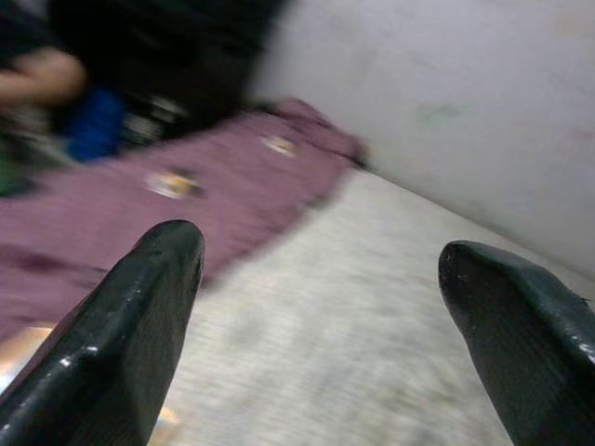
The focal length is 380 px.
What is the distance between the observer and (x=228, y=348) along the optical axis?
0.551 m

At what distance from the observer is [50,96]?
0.989 metres

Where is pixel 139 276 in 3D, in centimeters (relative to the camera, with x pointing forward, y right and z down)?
(6.9, -2.9, 1.0)

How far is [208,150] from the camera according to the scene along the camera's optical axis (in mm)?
1035

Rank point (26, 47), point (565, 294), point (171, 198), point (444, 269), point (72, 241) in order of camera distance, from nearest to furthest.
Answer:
point (565, 294) < point (444, 269) < point (72, 241) < point (171, 198) < point (26, 47)

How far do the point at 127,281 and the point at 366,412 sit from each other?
550mm

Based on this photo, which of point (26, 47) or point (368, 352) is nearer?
point (368, 352)

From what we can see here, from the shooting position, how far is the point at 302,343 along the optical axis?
60.5 centimetres

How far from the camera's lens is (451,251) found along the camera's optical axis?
100mm

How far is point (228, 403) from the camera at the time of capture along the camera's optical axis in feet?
1.581

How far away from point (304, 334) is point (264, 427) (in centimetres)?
17.4

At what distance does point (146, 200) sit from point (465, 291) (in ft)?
2.504

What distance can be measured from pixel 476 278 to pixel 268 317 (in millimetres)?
569

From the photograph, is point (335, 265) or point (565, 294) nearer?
point (565, 294)

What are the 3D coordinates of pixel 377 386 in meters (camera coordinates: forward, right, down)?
(0.579, 0.121, 0.254)

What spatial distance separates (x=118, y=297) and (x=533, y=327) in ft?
0.235

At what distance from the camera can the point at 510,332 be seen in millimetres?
72

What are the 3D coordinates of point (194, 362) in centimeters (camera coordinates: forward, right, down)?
(51.5, -14.3, 19.4)

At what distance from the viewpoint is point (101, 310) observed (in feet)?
0.200

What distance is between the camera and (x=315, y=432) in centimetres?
48.4

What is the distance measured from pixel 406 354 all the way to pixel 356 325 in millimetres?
98

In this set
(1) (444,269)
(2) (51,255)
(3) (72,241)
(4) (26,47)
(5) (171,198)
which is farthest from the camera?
(4) (26,47)
